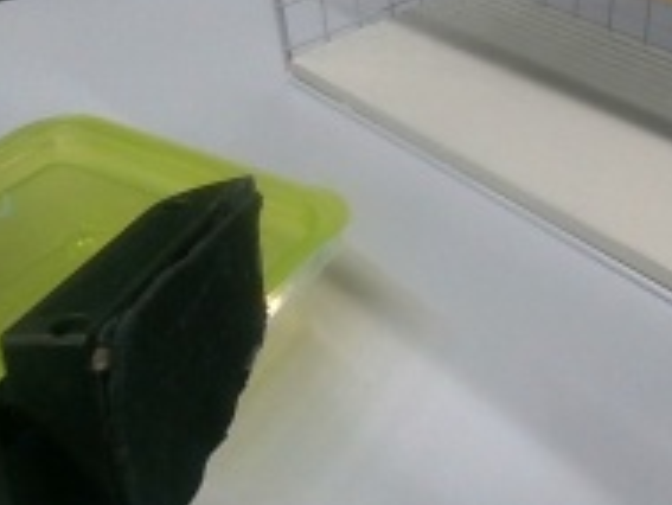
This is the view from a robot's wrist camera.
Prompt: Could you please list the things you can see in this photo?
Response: I can see a container with a translucent green lid, a wire rack or basket with a pale flat base, a dark gripper finger, and a light-coloured surface beneath them.

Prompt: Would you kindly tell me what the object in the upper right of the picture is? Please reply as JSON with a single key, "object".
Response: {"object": "wire rack or basket with a pale flat base"}

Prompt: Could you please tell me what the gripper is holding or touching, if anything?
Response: The gripper doesn't appear to be holding anything, though its dark finger is in front of the green lid and I can't tell whether they are touching.

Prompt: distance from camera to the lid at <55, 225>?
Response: Around 14 inches.

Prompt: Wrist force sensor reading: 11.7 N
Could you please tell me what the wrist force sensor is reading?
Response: The wrist force sensor is reading 11.7 N.

